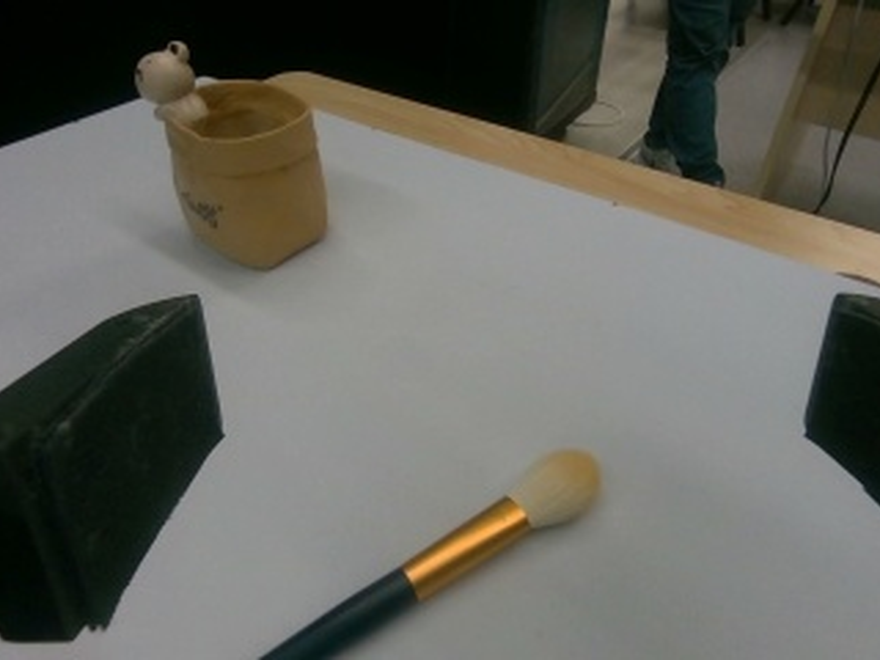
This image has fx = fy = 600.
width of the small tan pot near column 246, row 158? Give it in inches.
About 2.9 in

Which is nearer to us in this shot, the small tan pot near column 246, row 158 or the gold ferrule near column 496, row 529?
The gold ferrule

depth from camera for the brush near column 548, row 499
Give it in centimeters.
About 21.2 cm

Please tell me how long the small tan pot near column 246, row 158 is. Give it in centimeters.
About 10.5 cm

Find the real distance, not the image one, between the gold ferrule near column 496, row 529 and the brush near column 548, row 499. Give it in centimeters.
About 2.2 cm

